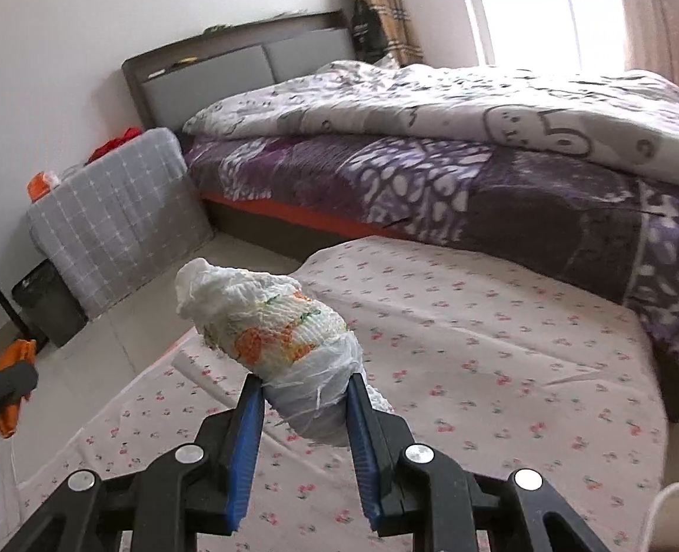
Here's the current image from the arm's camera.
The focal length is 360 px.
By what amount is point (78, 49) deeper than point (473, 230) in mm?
roughly 617 millimeters

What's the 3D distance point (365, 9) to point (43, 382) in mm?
roughly 2724 millimeters

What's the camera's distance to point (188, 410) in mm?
roughly 384 millimeters

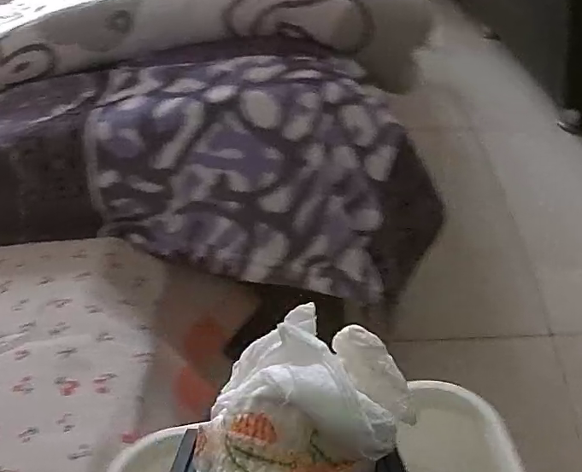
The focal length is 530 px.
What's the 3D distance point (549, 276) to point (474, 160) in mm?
roughly 343 millimeters

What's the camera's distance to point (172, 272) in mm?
roughly 491 millimeters

